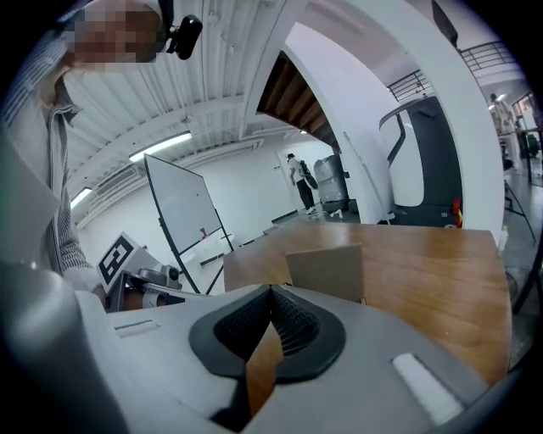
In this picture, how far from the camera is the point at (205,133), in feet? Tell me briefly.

Estimated at 7.3 ft.

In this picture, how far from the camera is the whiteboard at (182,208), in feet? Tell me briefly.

Estimated at 3.6 ft.

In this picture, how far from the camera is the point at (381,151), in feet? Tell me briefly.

Estimated at 3.4 ft.

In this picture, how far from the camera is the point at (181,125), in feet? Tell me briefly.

Estimated at 5.7 ft.

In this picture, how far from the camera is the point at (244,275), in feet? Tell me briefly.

Estimated at 1.5 ft.

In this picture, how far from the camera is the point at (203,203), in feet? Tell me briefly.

Estimated at 5.2 ft.

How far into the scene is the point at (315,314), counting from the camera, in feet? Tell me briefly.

0.2 ft.

